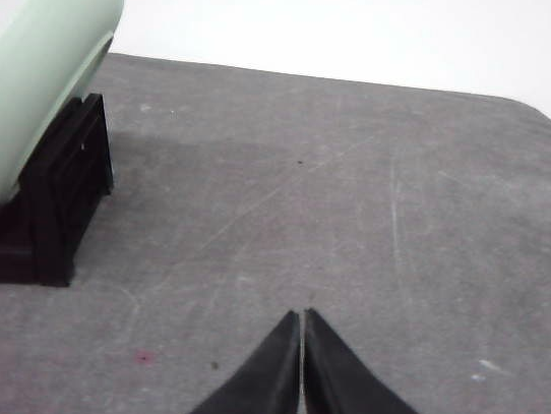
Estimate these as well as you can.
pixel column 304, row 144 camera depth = 49.2 centimeters.
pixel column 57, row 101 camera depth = 23.0 centimeters.
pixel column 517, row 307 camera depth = 30.4 centimeters.
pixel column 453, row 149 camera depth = 52.3 centimeters.
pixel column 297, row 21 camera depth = 66.1 centimeters.
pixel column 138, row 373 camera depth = 23.8 centimeters.
